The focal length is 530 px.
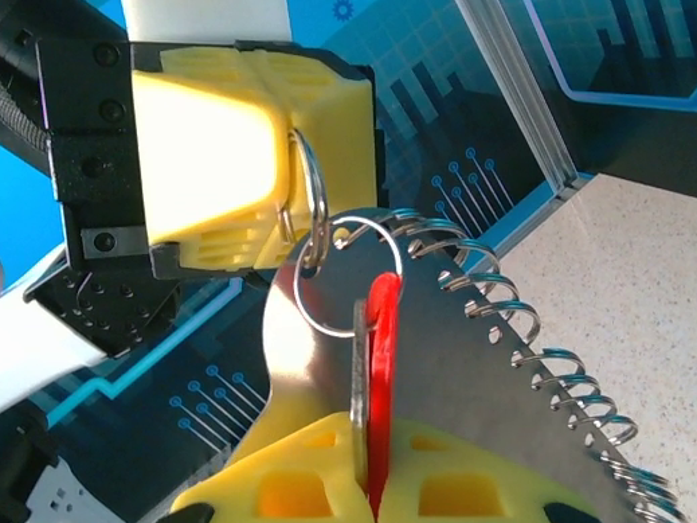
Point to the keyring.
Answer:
[384, 346]

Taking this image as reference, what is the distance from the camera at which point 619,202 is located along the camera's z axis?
752 millimetres

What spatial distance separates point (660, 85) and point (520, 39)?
236 mm

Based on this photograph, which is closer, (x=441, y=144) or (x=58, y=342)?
(x=58, y=342)

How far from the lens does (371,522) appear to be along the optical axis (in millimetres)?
61

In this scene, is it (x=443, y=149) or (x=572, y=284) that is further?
(x=443, y=149)

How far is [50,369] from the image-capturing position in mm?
308

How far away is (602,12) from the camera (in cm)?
60.0

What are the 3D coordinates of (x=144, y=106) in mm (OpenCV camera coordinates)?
(-39, -30, 102)

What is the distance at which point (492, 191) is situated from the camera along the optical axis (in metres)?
0.89

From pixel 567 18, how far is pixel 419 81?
0.22 meters

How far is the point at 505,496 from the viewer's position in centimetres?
6.6

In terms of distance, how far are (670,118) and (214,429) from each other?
0.80m

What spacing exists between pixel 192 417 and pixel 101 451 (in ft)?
0.46

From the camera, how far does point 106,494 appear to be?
847 mm

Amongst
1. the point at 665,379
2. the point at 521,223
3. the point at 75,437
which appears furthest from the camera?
the point at 521,223

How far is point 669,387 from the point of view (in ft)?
1.70

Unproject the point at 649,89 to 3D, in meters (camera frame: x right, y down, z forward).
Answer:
(0.369, -0.211, 0.621)
